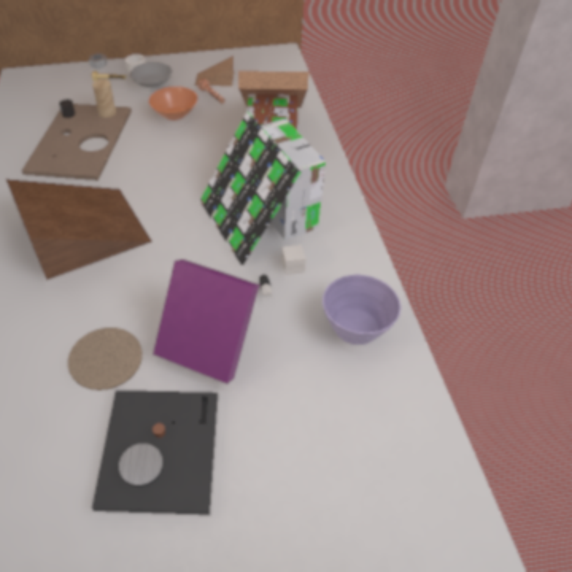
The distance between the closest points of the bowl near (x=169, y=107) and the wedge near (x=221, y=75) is 70 mm.
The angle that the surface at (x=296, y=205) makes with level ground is 90°.
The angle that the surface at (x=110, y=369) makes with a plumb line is 90°.
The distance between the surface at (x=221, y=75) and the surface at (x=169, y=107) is 128 mm.
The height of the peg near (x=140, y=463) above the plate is 6 mm.
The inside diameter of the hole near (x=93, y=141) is 53 mm.
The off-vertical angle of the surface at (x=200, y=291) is 38°.
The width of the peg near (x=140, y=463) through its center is 46 mm.
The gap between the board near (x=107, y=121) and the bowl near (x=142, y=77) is 69 mm.
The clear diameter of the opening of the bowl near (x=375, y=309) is 92 mm.
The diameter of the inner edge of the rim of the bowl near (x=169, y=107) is 87 mm.
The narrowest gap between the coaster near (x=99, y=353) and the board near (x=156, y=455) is 10 mm.
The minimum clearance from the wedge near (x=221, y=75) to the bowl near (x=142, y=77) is 49 mm.
